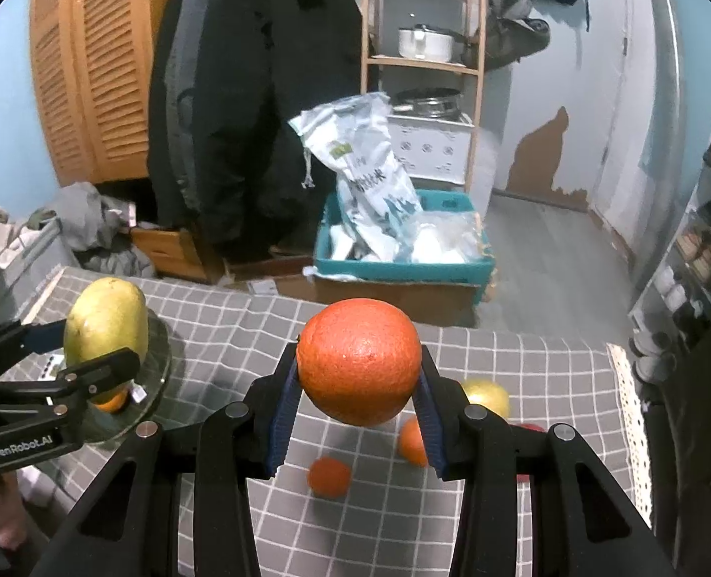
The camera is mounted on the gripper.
<question>Where in the image can you see a small orange fruit? Answer in JSON.</question>
<answer>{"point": [328, 476]}</answer>
